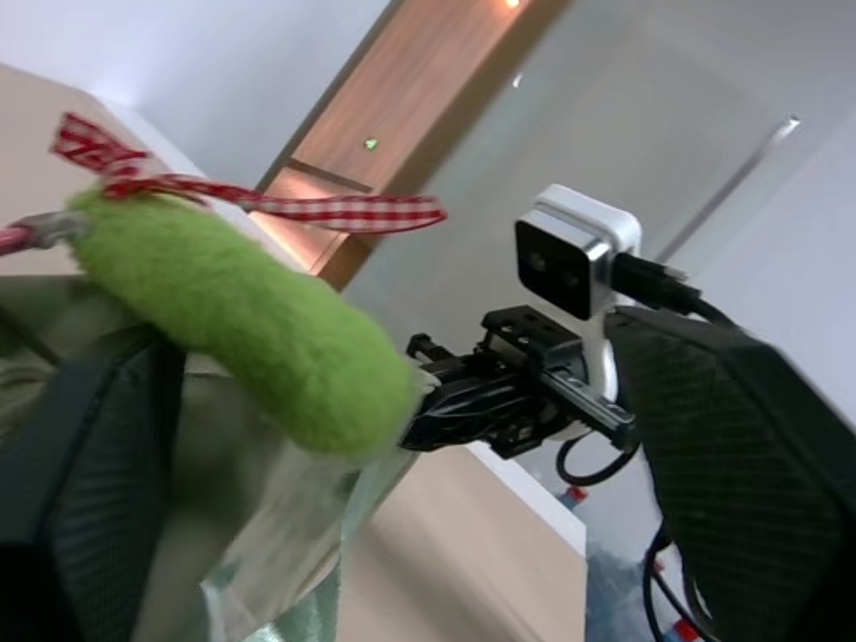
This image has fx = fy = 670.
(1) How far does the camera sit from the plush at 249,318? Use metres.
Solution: 0.082 metres.
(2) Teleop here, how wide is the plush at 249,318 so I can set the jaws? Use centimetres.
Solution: About 1.6 centimetres across.
